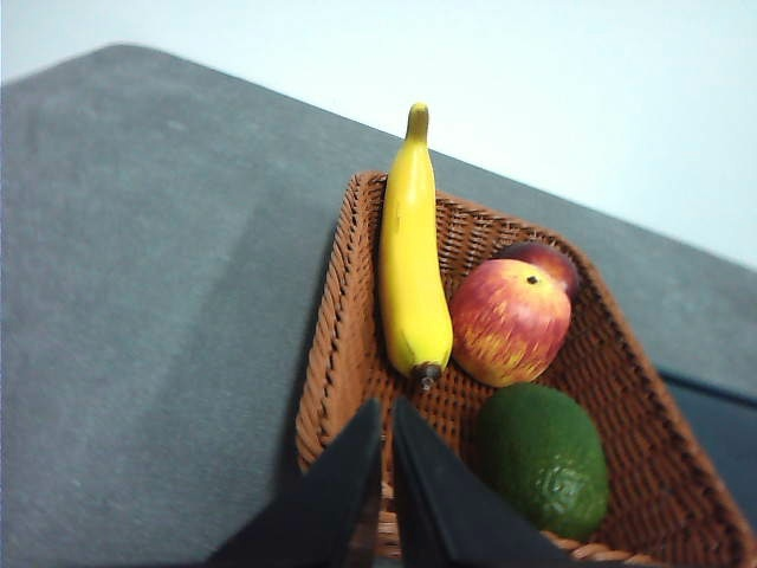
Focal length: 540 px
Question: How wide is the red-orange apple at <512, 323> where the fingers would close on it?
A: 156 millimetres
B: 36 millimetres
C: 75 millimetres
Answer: C

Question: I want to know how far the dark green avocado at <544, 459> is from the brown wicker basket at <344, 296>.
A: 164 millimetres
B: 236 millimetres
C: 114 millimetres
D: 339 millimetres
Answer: C

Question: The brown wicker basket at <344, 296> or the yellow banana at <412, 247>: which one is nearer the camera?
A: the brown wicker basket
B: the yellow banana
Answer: A

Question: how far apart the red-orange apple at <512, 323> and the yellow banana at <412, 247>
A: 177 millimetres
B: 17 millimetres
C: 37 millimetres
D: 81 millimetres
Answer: D

